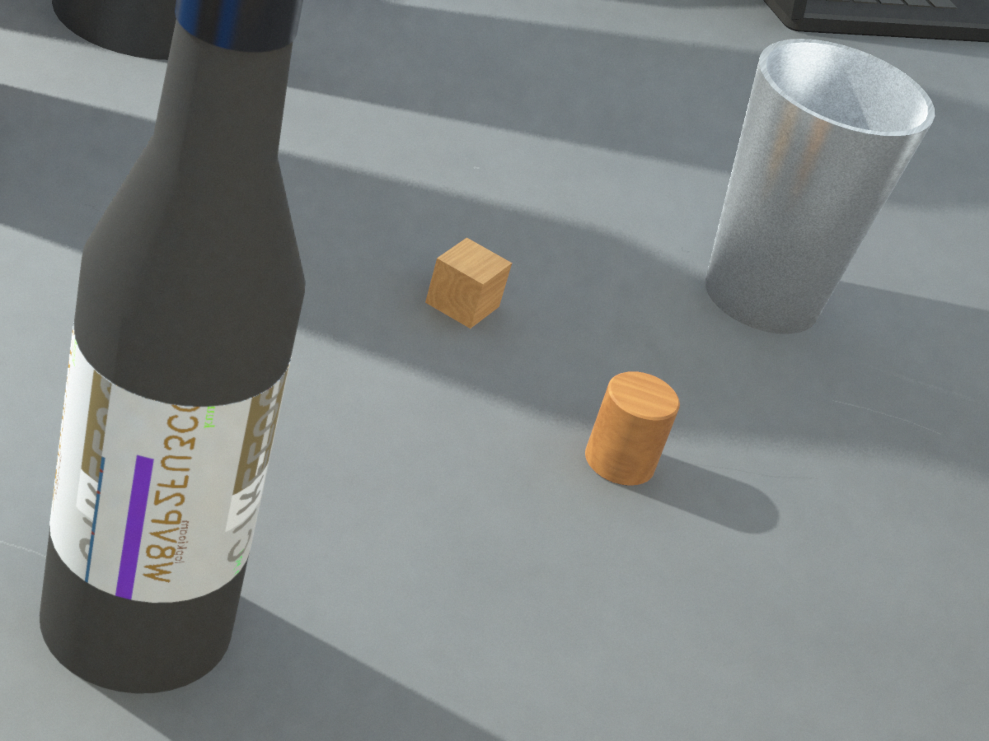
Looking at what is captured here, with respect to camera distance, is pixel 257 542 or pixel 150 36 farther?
pixel 150 36

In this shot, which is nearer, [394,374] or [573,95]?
[394,374]

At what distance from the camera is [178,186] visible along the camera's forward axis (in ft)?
1.482

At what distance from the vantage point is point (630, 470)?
672 mm

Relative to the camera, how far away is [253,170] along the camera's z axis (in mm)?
454

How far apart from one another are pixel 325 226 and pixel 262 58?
0.331 meters

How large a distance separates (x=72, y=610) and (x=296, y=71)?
393 millimetres

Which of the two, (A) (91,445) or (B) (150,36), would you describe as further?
(B) (150,36)

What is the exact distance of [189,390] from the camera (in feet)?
1.556

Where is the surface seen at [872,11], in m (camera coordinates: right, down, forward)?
(0.219, -0.208, 1.047)

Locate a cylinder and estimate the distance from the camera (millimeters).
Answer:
(631, 428), 660 millimeters

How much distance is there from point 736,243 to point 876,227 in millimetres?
139

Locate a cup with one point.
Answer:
(810,178)

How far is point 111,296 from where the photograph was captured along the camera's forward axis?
0.465 meters

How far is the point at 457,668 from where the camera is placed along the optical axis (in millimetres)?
585

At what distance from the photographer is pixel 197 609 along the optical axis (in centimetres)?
53.2

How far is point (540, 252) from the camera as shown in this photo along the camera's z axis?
31.04 inches

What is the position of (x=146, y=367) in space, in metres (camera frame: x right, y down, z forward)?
(-0.091, -0.001, 0.470)

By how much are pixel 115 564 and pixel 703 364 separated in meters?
0.313
